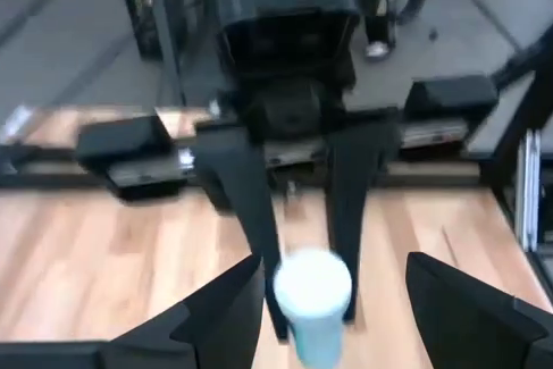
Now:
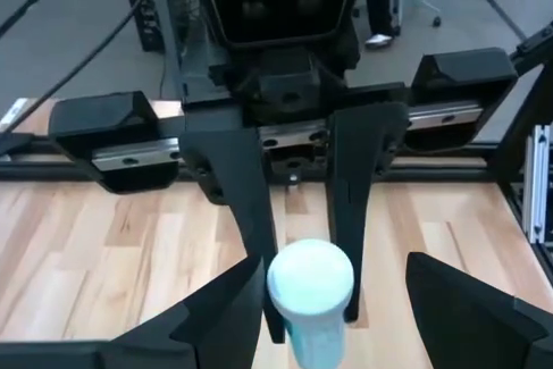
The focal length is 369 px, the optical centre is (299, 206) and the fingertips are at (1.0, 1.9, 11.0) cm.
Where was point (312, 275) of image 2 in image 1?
[313, 280]
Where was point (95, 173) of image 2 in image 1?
[113, 189]
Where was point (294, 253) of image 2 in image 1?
[297, 261]
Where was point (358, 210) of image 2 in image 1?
[355, 220]
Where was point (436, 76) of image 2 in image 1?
[425, 101]
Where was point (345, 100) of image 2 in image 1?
[344, 120]
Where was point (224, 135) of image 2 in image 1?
[232, 155]
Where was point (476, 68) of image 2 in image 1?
[461, 94]
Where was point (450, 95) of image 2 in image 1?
[439, 116]
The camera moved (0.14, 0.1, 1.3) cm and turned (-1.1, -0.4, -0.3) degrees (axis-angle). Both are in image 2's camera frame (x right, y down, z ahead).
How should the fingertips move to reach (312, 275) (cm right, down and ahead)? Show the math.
In image 1: (313, 280)
Lens distortion: small
Corrected for the turn = (313, 280) rotated by (1.1, 0.4, 0.3) degrees = (315, 273)
Shift in x = 315 - 312 = 3 px, too small to triangulate
Depth ≈ 10.9 cm
Right of the camera = (x - centre x) × depth / focal length = (312 - 299) × 10.9 / 369 = 0.4 cm
Down from the camera = (y - centre y) × depth / focal length = (275 - 206) × 10.9 / 369 = 2.0 cm
From the fingertips = (right, down, depth) - fingertips = (0.4, 2.0, 10.9) - (1.0, 1.9, 11.0) = (-0.6, 0.1, -0.1) cm
If I closed now, would that point be between the fingertips? yes
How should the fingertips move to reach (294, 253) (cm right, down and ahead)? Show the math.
In image 1: (297, 261)
Lens distortion: small
Corrected for the turn = (297, 261) rotated by (1.1, 0.4, 0.3) degrees = (299, 254)
Shift in x = 299 - 294 = 5 px, too small to triangulate
Depth ≈ 11.4 cm
Right of the camera = (x - centre x) × depth / focal length = (294 - 299) × 11.4 / 369 = -0.2 cm
Down from the camera = (y - centre y) × depth / focal length = (253 - 206) × 11.4 / 369 = 1.5 cm
From the fingertips = (right, down, depth) - fingertips = (-0.2, 1.5, 11.4) - (1.0, 1.9, 11.0) = (-1.2, -0.4, 0.4) cm
If I closed now, would that point be between the fingertips? maybe
